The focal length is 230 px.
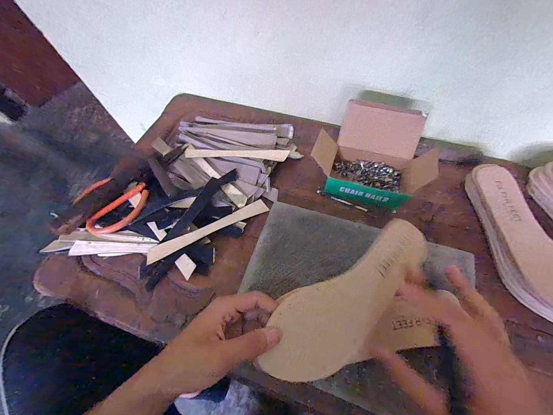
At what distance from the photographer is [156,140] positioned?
466 millimetres

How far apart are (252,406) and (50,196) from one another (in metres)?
0.642

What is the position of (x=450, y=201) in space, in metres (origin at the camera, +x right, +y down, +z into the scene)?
(0.283, -0.010, 0.381)

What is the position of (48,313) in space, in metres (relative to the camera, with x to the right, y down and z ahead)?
(-0.328, 0.153, 0.337)

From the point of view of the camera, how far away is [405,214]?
38.1 centimetres

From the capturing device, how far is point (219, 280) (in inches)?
13.28

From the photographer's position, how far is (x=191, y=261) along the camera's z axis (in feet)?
1.099

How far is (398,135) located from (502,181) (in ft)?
0.531

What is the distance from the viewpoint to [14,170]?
243 mm

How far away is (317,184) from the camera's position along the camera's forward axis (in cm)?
41.0

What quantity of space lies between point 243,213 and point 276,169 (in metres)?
0.108

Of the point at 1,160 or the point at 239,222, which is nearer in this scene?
the point at 1,160

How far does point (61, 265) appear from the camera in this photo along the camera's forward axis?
350 mm

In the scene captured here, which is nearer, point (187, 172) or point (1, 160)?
point (1, 160)

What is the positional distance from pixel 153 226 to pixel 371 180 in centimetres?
34.5

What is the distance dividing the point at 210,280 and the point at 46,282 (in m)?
0.246

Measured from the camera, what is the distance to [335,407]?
0.588m

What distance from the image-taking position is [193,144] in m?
0.446

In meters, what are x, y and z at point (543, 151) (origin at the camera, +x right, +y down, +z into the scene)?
(0.442, -0.094, 0.387)

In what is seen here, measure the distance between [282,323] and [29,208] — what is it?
0.341 m
